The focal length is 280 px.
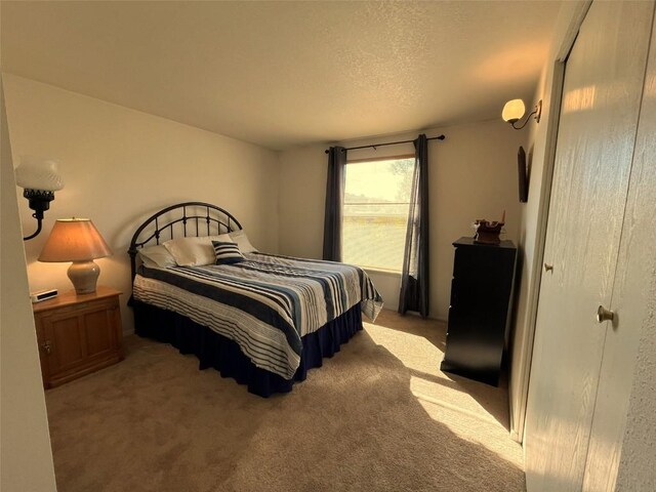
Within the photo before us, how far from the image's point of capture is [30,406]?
0.57 m

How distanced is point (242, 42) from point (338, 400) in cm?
243

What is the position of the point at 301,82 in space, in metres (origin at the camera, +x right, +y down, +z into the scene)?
(-0.21, -1.31, 2.22)

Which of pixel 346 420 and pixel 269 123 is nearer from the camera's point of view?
pixel 346 420

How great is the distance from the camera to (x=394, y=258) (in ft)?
12.3

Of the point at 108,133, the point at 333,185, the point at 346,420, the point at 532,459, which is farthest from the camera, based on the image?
the point at 333,185

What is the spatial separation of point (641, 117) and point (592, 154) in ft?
1.01

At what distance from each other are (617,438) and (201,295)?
7.92ft

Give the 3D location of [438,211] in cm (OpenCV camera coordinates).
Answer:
(135, -42, 339)

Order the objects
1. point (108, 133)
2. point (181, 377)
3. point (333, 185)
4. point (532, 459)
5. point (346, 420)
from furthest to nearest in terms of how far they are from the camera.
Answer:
point (333, 185), point (108, 133), point (181, 377), point (346, 420), point (532, 459)

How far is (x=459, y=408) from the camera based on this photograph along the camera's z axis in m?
1.88

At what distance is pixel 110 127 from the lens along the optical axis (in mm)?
2701

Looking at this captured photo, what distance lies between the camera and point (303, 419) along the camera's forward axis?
1.75 m

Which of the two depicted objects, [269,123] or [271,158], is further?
[271,158]

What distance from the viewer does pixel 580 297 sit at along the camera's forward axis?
78 cm

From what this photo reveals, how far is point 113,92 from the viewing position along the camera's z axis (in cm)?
246

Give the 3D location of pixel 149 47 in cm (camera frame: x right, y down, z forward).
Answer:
(-116, -128, 179)

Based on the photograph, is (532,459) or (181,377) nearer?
(532,459)

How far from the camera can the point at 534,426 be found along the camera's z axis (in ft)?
4.15

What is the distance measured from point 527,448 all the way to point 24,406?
1.96 meters

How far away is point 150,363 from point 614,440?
284cm

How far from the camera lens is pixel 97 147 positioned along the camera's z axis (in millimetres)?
2635

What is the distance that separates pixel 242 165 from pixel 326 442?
11.8ft
